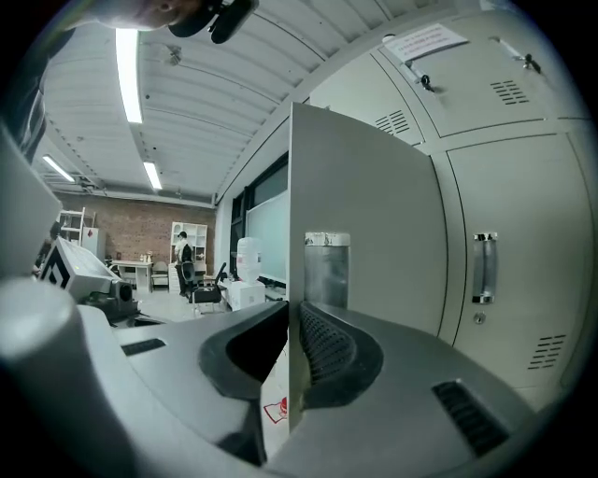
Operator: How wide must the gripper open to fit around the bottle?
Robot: 25 cm
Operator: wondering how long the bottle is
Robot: 48 cm
